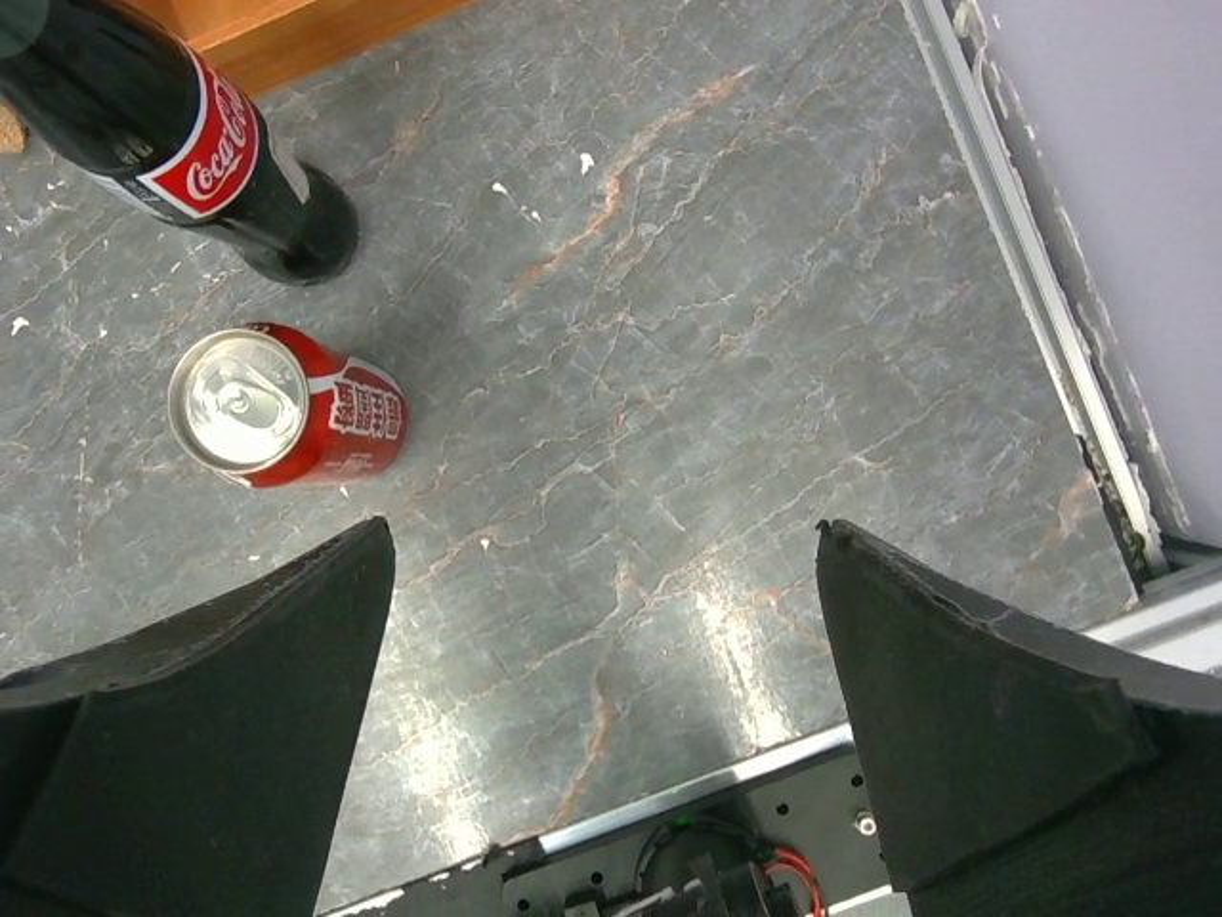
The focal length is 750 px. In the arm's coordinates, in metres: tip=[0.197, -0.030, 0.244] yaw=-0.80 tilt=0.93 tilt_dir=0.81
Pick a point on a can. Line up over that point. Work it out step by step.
Can: at (273, 409)
Where the gripper would land: (625, 511)
Offset right in the picture ≈ -0.127 m
Offset up in the picture ≈ 0.040 m
Picture right, in the arm's axes = (cos(yaw), sin(yaw)) = (cos(-0.80), sin(-0.80)) = (0.697, -0.717)
Picture up, in the arm's axes = (-sin(yaw), cos(yaw)) = (0.717, 0.697)
Move = offset right · picture right + offset up · picture up = -0.127 · (0.697, -0.717) + 0.040 · (0.717, 0.697) = (-0.060, 0.119) m
New position = tip + move = (0.197, -0.030) + (-0.060, 0.119) = (0.137, 0.089) m
Length of the move = √((-0.060)² + 0.119²) = 0.133 m
Lined up already (within 0.02 m)? 0.133 ≥ 0.02, so no
